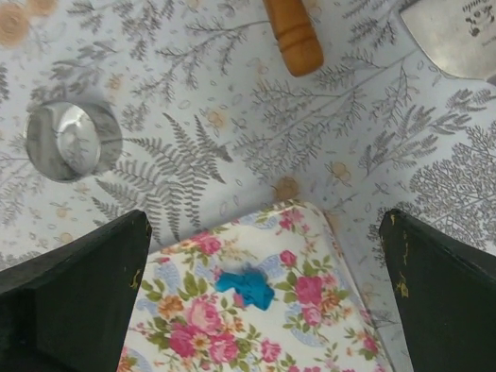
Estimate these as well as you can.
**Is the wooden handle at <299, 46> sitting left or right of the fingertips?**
right

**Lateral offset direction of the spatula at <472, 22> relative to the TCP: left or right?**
right

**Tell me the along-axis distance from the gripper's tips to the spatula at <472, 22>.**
approx. 184 millimetres

